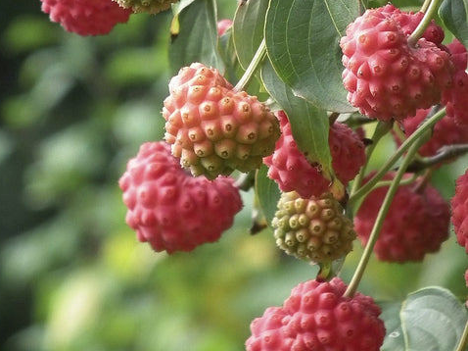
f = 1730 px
**Say the depth of the thin stem located at (380, 221). Use centimeters. Answer in JSON.**
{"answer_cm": 35.8}

